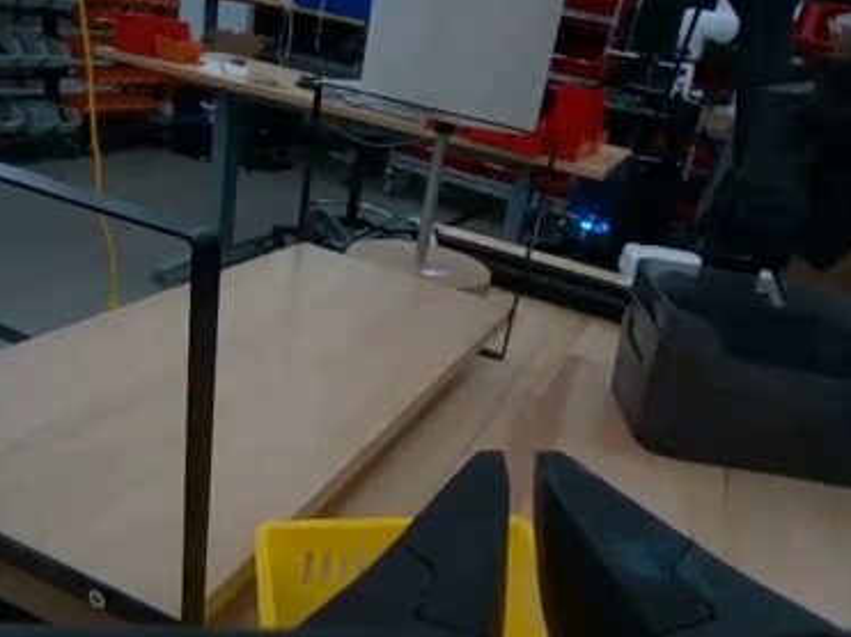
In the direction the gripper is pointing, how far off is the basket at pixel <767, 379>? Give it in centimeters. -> about 36.3cm
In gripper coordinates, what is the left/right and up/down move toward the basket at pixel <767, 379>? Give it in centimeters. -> 19.1cm right / 12.4cm down
